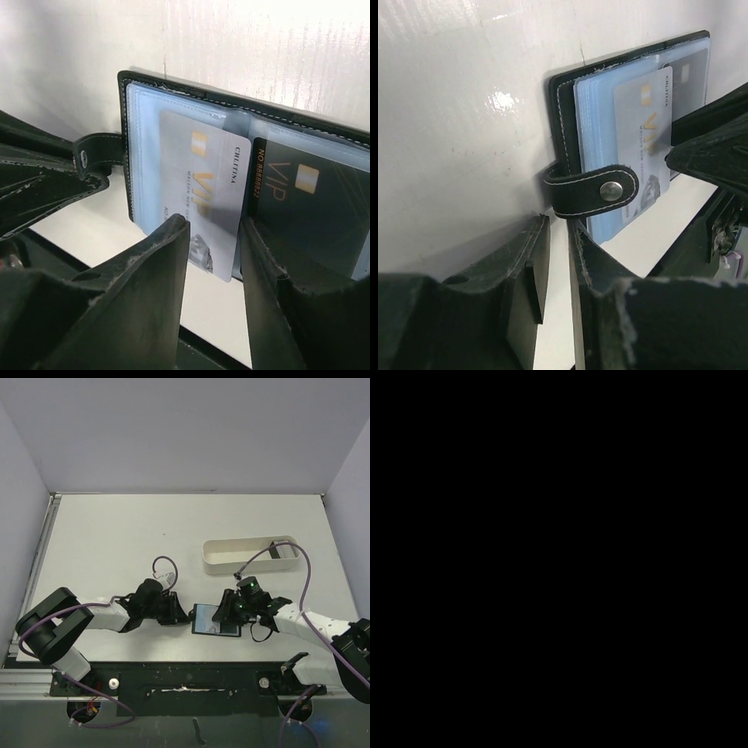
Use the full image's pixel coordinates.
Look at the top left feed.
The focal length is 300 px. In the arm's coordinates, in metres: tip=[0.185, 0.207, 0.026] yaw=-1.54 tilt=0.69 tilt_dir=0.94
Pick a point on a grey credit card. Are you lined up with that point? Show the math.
Grey credit card: pixel (202, 177)
Where the gripper would land if lowered straight down: (220, 221)
Offset right in the image ≈ -0.012 m
Offset up in the image ≈ 0.020 m
Image right, in the arm's axes = (cos(yaw), sin(yaw)) = (cos(-1.54), sin(-1.54)) = (0.031, -1.000)
Image up, in the arm's axes = (-sin(yaw), cos(yaw)) = (1.000, 0.031)
Move = offset right · image right + offset up · image up = -0.012 · (0.031, -1.000) + 0.020 · (1.000, 0.031) = (0.020, 0.013) m
Target = tip + move = (0.185, 0.207) + (0.020, 0.013) = (0.205, 0.220) m
Distance to move = √(0.020² + 0.013²) = 0.024 m
Lined up (within 0.02 m)? 0.024 ≥ 0.02, so no
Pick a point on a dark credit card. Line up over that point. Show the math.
Dark credit card: pixel (318, 208)
Where the gripper would land if lowered straight down: (220, 221)
Offset right in the image ≈ 0.045 m
Offset up in the image ≈ 0.020 m
Image right, in the arm's axes = (cos(yaw), sin(yaw)) = (cos(-1.54), sin(-1.54)) = (0.031, -1.000)
Image up, in the arm's axes = (-sin(yaw), cos(yaw)) = (1.000, 0.031)
Move = offset right · image right + offset up · image up = 0.045 · (0.031, -1.000) + 0.020 · (1.000, 0.031) = (0.021, -0.044) m
Target = tip + move = (0.185, 0.207) + (0.021, -0.044) = (0.206, 0.163) m
Distance to move = √(0.021² + (-0.044)²) = 0.049 m
Already lined up (within 0.02 m)? 0.049 ≥ 0.02, so no
